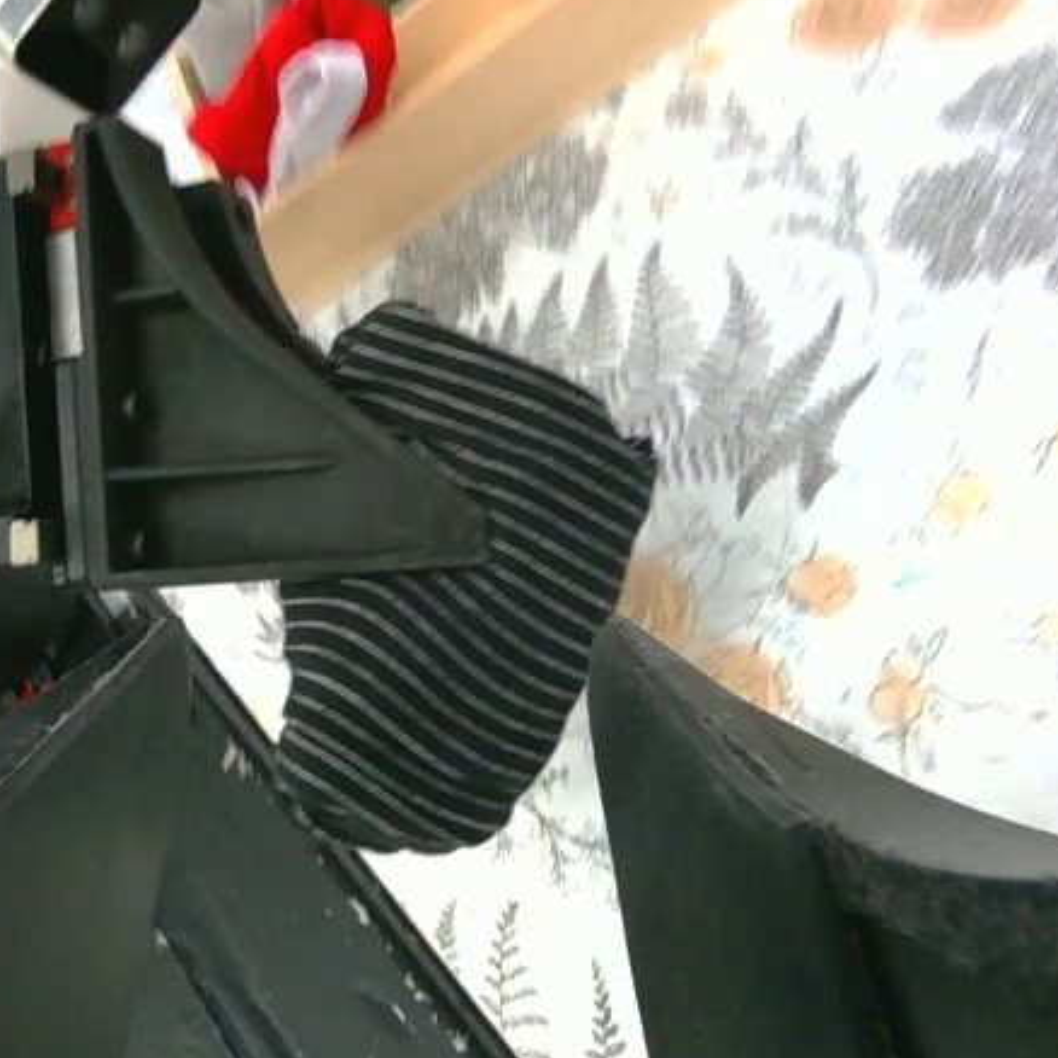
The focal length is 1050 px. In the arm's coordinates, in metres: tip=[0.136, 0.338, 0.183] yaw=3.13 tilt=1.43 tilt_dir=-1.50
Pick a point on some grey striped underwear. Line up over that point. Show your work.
Grey striped underwear: at (433, 653)
Where the gripper would land: (719, 864)
Gap right in the picture: about -0.019 m
Gap up in the picture: about 0.022 m
Picture right, in the arm's axes = (cos(yaw), sin(yaw)) = (cos(3.13), sin(3.13)) = (-1.000, 0.012)
Picture up, in the arm's axes = (-sin(yaw), cos(yaw)) = (-0.012, -1.000)
Move = gap right * picture right + gap up * picture up = -0.019 * (-1.000, 0.012) + 0.022 * (-0.012, -1.000) = (0.019, -0.022) m
Goal = tip + move = (0.136, 0.338) + (0.019, -0.022) = (0.155, 0.316) m
Distance to move = sqrt(0.019^2 + (-0.022)^2) = 0.029 m
Lined up already (within 0.02 m)? 0.029 >= 0.02, so no
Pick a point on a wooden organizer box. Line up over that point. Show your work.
Wooden organizer box: at (561, 1)
Where the gripper would land: (719, 864)
Gap right in the picture: about 0.006 m (measured in the arm's xy plane; from this camera angle, the point appears left of the landing spot)
Gap up in the picture: about 0.298 m
Picture right, in the arm's axes = (cos(yaw), sin(yaw)) = (cos(3.13), sin(3.13)) = (-1.000, 0.012)
Picture up, in the arm's axes = (-sin(yaw), cos(yaw)) = (-0.012, -1.000)
Move = gap right * picture right + gap up * picture up = 0.006 * (-1.000, 0.012) + 0.298 * (-0.012, -1.000) = (-0.010, -0.298) m
Goal = tip + move = (0.136, 0.338) + (-0.010, -0.298) = (0.126, 0.040) m
Distance to move = sqrt((-0.010)^2 + (-0.298)^2) = 0.298 m
Lined up already (within 0.02 m)? 0.298 >= 0.02, so no
